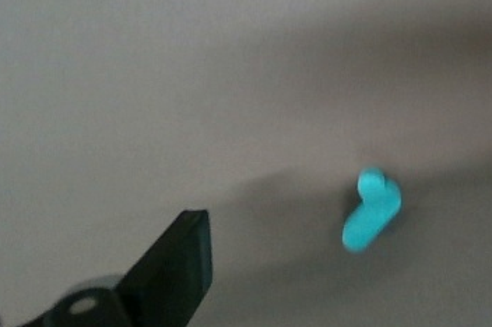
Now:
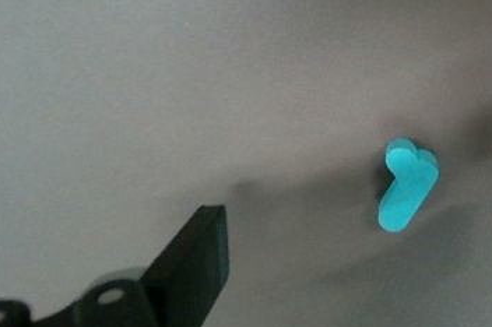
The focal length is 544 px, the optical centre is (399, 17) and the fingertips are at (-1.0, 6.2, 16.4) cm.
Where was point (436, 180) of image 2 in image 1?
[398, 210]
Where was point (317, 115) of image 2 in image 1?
[304, 137]
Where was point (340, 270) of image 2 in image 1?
[299, 281]
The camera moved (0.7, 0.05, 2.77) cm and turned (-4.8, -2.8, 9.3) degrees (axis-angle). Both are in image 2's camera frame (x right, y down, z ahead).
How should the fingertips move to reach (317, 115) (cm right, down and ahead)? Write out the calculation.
Same point in image 1: (304, 137)
Lens distortion: small
Without the rotation = (304, 137) rotated by (4.8, 2.8, -9.3) degrees = (349, 101)
Parallax in x = 349 - 317 = 32 px
Pixels from centre = 349 - 399 = -50 px
Depth = (focal length · move right - pixels from centre · move ahead) / parallax = (544 · 0.7 - (-50) · 2.77) / 32 = (380.8 - (-138.5)) / 32 = 519.3 / 32 = 16.2 cm
Right of the camera = (x - centre x) · depth / focal length = (317 - 399) · 16.2 / 544 = -2.4 cm
Down from the camera = (y - centre y) · depth / focal length = (115 - 17) · 16.2 / 544 = 2.9 cm
From the fingertips = (right, down, depth) - fingertips = (-2.4, 2.9, 16.2) - (-1.0, 6.2, 16.4) = (-1.4, -3.3, -0.2) cm
Would the fingertips close on that exact spot? no
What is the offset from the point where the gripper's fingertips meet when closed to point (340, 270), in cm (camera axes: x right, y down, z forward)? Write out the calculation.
Same point in image 1: (299, 281)
Lens distortion: small
Without the rotation = (299, 281) rotated by (4.8, 2.8, -9.3) degrees = (368, 235)
Parallax in y = 235 - 270 = -35 px
Pixels from centre = 235 - 17 = 218 px
Depth = (focal length · move down - pixels from centre · move ahead) / parallax = (544 · 0.05 - 218 · 2.77) / (-35) = (27.2 - 603.86) / (-35) = -576.66 / (-35) = 16.5 cm
Right of the camera = (x - centre x) · depth / focal length = (340 - 399) · 16.5 / 544 = -1.8 cm
Down from the camera = (y - centre y) · depth / focal length = (270 - 17) · 16.5 / 544 = 7.7 cm
From the fingertips = (right, down, depth) - fingertips = (-1.8, 7.7, 16.5) - (-1.0, 6.2, 16.4) = (-0.8, 1.5, 0.1) cm
Would the fingertips close on that exact spot? maybe
